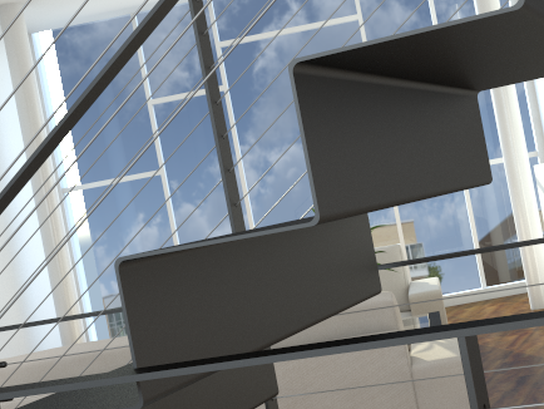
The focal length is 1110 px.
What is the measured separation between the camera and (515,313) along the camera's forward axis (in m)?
6.56

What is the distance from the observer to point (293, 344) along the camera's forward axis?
3.30 meters

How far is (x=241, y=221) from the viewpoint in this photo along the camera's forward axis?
2161mm

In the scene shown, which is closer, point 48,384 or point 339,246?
point 48,384

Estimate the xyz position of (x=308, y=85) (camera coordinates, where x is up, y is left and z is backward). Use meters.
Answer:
(0.13, -0.04, -1.18)

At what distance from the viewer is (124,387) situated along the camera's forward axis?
4.64ft

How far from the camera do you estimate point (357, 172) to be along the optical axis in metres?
1.28

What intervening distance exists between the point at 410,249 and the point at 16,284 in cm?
265

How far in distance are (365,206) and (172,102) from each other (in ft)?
21.8

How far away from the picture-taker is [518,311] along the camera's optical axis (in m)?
6.59

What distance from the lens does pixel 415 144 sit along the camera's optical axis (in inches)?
60.4

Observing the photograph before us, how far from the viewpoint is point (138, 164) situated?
309 inches

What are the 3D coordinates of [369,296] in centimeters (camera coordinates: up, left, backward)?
(-17, -18, -201)

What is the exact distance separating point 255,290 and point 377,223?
617cm

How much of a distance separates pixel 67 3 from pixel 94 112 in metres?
0.99

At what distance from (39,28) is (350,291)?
6.24 m

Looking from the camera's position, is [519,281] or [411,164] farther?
[519,281]

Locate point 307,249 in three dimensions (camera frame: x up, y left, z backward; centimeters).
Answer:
(-7, -6, -176)

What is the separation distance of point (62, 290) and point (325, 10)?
264 centimetres

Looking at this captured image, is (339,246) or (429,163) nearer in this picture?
(429,163)

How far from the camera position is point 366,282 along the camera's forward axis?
2.00 metres

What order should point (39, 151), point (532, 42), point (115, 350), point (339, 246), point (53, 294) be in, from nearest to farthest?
point (532, 42) < point (339, 246) < point (39, 151) < point (115, 350) < point (53, 294)

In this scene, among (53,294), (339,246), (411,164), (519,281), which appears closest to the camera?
(411,164)
